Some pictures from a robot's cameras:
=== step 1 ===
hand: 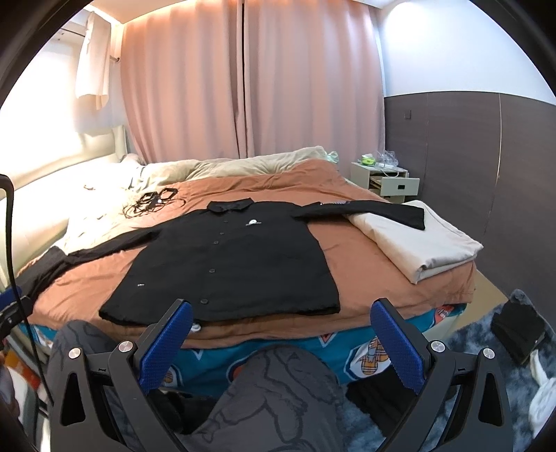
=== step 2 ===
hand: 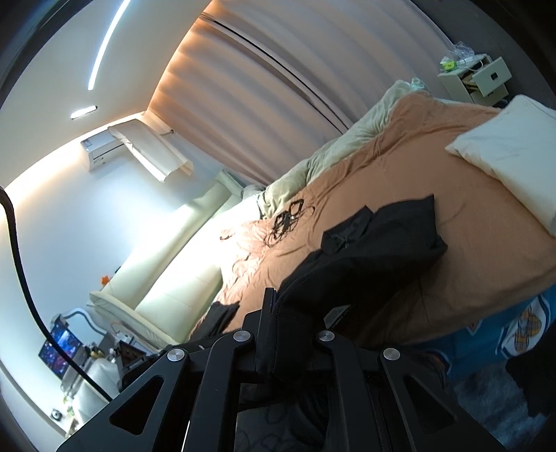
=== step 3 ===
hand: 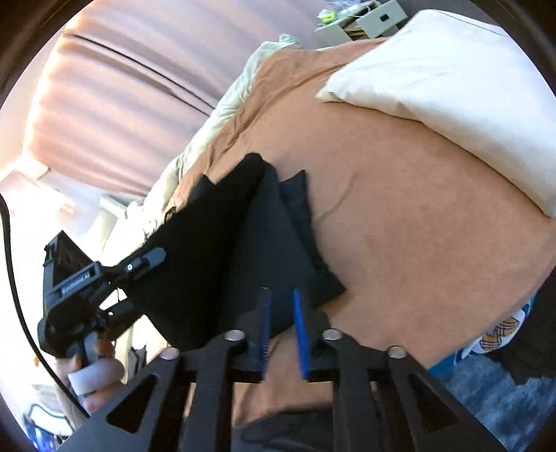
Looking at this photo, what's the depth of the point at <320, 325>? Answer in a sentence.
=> The point at <320, 325> sits 0.09 m from the camera.
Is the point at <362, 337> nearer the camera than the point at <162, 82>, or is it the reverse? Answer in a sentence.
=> Comparing how far the point at <362, 337> and the point at <162, 82> are from the camera, the nearer is the point at <362, 337>.
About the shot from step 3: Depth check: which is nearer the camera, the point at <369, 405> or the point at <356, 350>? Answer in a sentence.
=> Of the point at <356, 350> and the point at <369, 405>, the one nearer the lens is the point at <369, 405>.
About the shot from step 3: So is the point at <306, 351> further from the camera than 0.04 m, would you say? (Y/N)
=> Y.
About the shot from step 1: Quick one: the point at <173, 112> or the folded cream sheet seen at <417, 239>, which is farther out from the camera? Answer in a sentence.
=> In terms of distance to the camera, between the folded cream sheet seen at <417, 239> and the point at <173, 112> the larger belongs to the point at <173, 112>.
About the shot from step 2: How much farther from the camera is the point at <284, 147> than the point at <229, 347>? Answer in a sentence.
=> With the point at <229, 347> set to zero depth, the point at <284, 147> sits at 1.77 m.
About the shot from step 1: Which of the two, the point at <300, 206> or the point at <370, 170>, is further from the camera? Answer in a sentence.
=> Comparing the point at <300, 206> with the point at <370, 170>, the object at greater depth is the point at <370, 170>.
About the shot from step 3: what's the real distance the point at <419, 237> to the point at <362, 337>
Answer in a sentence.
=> From the point at <419, 237> to the point at <362, 337> it is 0.10 m.
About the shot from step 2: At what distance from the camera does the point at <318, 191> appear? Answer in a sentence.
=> In camera coordinates, the point at <318, 191> has a depth of 1.13 m.
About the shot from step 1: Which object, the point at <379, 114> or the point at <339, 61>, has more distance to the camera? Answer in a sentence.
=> For the point at <379, 114> versus the point at <339, 61>, the deeper object is the point at <379, 114>.
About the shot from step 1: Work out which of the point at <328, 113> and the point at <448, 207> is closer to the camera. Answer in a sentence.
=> Of the point at <328, 113> and the point at <448, 207>, the camera is closer to the point at <448, 207>.
